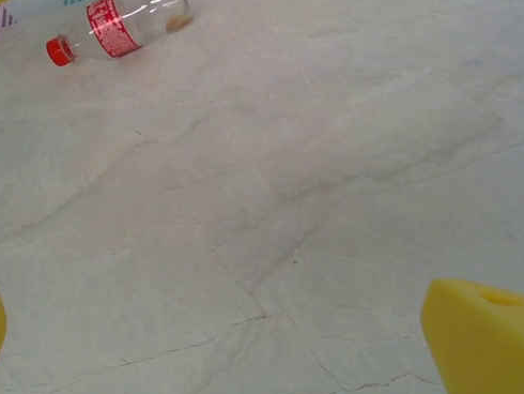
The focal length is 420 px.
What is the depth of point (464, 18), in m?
0.330
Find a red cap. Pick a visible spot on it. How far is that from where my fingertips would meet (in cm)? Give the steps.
Where the fingertips would meet: at (211, 303), depth: about 9.3 cm
Red cap: at (58, 49), depth: about 44.8 cm
Forward = object depth - fingertip depth = 44.8 - 9.3 = 35.5 cm
Right of the fingertips: about -15.8 cm
Down from the fingertips: about -13.7 cm
Distance = sqrt(forward^2 + right^2 + down^2) = sqrt(35.5^2 + (-15.8)^2 + (-13.7)^2) = 41.2 cm
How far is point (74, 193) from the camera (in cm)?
37.7
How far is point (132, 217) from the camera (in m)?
0.338
